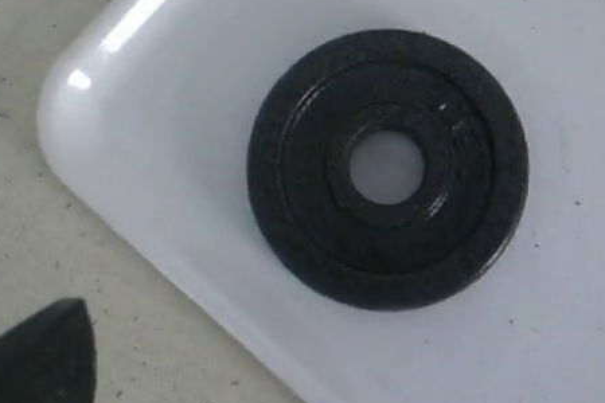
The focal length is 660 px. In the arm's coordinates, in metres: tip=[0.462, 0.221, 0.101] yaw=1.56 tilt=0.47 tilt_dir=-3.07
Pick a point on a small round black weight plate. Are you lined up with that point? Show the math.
Small round black weight plate: pixel (373, 255)
Spot straight below the gripper: (370, 300)
Error right in the picture ≈ 0.001 m
Error up in the picture ≈ 0.015 m
Picture right, in the arm's axes = (cos(yaw), sin(yaw)) = (cos(1.56), sin(1.56)) = (0.011, 1.000)
Picture up, in the arm's axes = (-sin(yaw), cos(yaw)) = (-1.000, 0.011)
Move = error right × picture right + error up × picture up = 0.001 × (0.011, 1.000) + 0.015 × (-1.000, 0.011) = (-0.015, 0.001) m
New position = tip + move = (0.462, 0.221) + (-0.015, 0.001) = (0.447, 0.222) m
Length of the move = √((-0.015)² + 0.001²) = 0.015 m
Lined up (within 0.02 m)? 0.015 < 0.02, so yes
